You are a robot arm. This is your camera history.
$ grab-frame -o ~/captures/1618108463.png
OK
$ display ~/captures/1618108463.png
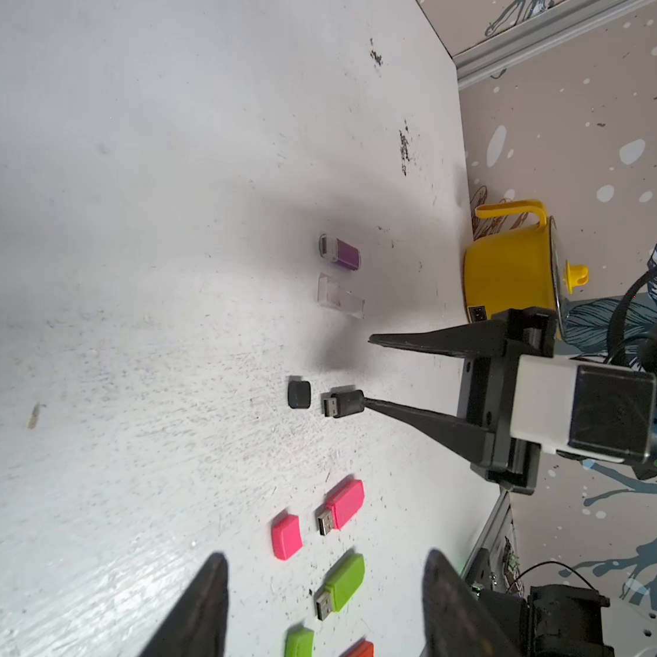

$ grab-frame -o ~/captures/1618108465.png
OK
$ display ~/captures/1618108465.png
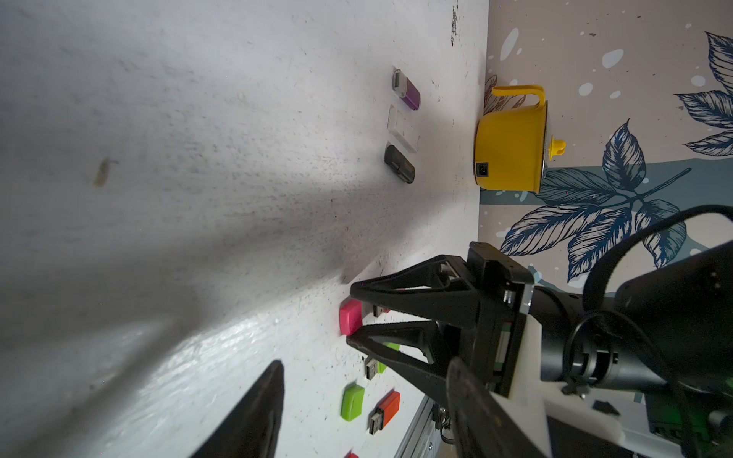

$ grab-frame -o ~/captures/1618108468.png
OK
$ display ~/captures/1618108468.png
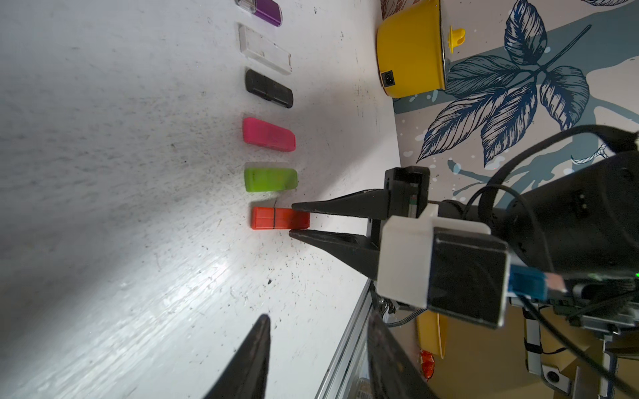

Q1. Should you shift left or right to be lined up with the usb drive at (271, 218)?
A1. left

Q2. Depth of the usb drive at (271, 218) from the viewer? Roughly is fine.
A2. around 183 millimeters

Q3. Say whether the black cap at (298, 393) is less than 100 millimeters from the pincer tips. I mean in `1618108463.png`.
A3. nope

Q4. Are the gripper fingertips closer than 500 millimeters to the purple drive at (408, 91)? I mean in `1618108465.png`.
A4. yep

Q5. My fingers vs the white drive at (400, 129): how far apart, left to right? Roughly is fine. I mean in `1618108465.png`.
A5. right by 32 millimeters

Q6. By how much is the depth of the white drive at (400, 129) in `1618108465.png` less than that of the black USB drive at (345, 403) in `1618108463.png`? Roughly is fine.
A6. 68 millimeters

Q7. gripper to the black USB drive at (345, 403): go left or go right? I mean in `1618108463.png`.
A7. right

